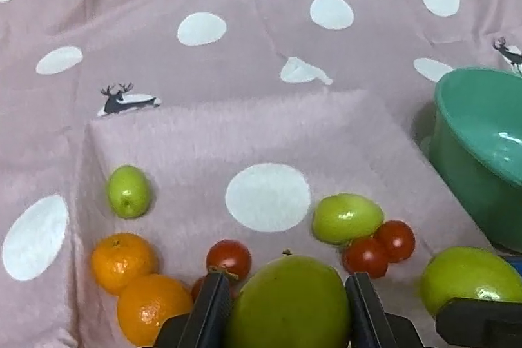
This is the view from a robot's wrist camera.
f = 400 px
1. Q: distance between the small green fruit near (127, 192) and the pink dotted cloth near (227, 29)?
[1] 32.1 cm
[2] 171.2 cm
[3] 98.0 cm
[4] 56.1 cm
[1]
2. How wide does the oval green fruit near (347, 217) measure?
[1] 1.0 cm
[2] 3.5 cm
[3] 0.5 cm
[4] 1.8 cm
[2]
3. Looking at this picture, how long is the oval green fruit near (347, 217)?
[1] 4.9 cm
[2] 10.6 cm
[1]
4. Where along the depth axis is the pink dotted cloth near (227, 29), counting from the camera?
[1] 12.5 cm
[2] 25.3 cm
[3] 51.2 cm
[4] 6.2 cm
[3]
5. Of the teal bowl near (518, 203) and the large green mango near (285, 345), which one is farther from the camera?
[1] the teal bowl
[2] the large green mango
[1]
